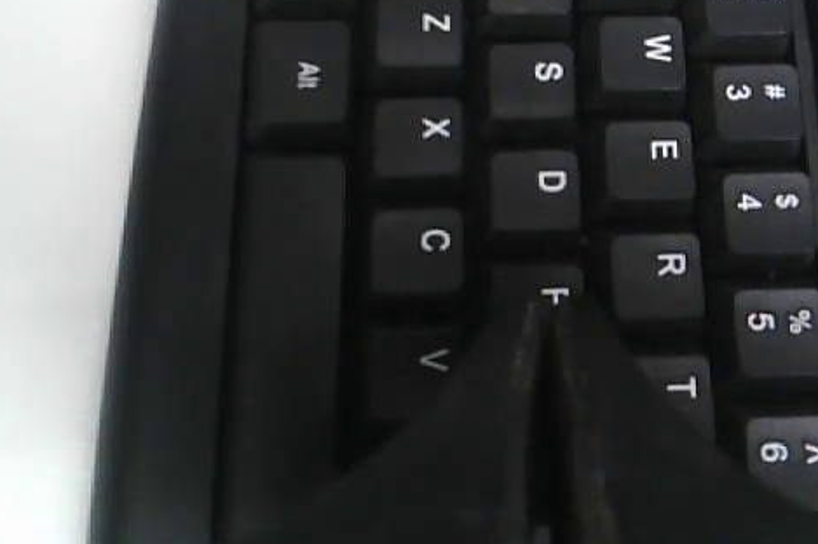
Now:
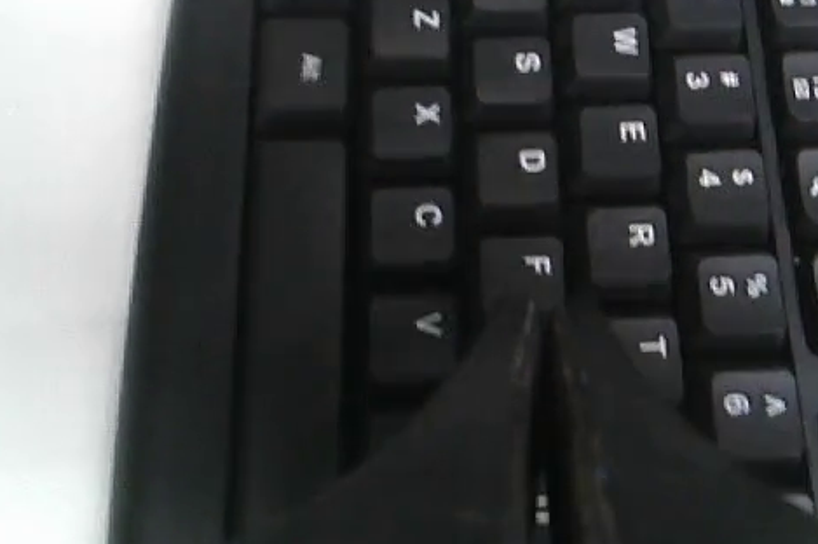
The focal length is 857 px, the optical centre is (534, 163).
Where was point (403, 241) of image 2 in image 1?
[407, 268]
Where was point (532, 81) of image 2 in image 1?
[554, 93]
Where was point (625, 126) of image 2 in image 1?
[656, 143]
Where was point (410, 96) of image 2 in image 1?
[417, 109]
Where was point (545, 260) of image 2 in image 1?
[563, 291]
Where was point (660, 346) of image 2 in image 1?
[689, 388]
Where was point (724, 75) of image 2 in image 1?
[769, 88]
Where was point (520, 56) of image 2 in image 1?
[540, 65]
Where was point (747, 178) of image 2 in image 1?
[791, 203]
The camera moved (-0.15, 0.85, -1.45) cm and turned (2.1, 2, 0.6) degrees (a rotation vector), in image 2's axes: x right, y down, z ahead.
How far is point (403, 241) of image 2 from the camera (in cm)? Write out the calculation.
Same point in image 1: (407, 268)
Lens distortion: small
Corrected for the turn = (407, 268) rotated by (-2.1, -2, -0.6) degrees = (377, 302)
Parallax in y = 302 - 241 = 61 px
Pixels from centre = 302 - 163 = 139 px
Depth = (focal length * move down - pixels from centre * move ahead) / parallax = (857 * 0.85 - 139 * (-1.45)) / 61 = (728.45 - (-201.55)) / 61 = 930 / 61 = 15.2 cm
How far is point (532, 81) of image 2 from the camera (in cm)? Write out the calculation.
Same point in image 1: (554, 93)
Lens distortion: small
Corrected for the turn = (554, 93) rotated by (-2.1, -2, -0.6) degrees = (523, 125)
Parallax in y = 125 - 81 = 44 px
Pixels from centre = 125 - 163 = -38 px
Depth = (focal length * move down - pixels from centre * move ahead) / parallax = (857 * 0.85 - (-38) * (-1.45)) / 44 = (728.45 - 55.1) / 44 = 673.35 / 44 = 15.3 cm
